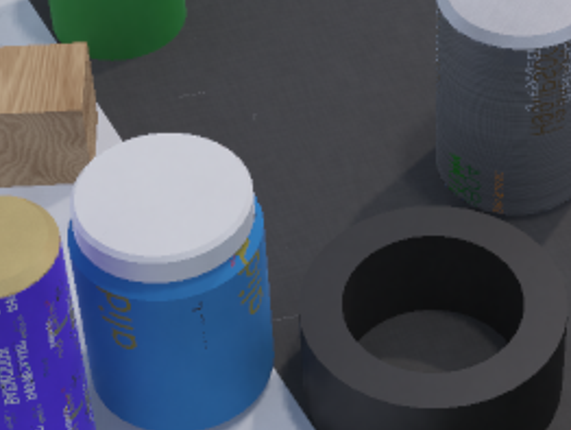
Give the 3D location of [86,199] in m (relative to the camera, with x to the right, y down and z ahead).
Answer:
(-0.079, -0.006, 0.796)

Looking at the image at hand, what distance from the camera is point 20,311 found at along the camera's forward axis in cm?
74.2

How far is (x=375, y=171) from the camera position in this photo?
3.134 feet

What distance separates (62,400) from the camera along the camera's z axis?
78.8 centimetres

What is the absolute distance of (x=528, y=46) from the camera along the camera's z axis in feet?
2.794

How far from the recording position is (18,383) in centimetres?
76.8

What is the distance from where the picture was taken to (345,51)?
101.7 centimetres

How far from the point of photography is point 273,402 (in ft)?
2.819

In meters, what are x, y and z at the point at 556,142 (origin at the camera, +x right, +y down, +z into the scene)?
(0.122, -0.032, 0.896)

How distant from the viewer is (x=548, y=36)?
0.852 m

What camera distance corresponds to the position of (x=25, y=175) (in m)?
0.953
